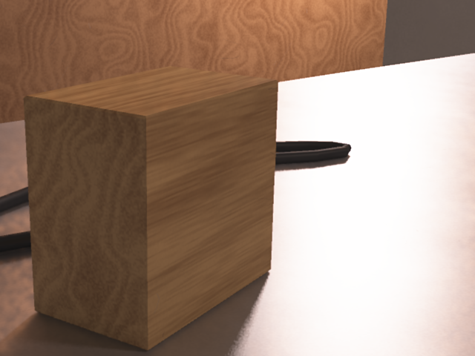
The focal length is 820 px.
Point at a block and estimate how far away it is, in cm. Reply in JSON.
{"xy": [149, 197], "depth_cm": 19.3}
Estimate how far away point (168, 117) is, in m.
0.19
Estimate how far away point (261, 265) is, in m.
0.25
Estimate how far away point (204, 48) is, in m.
0.88
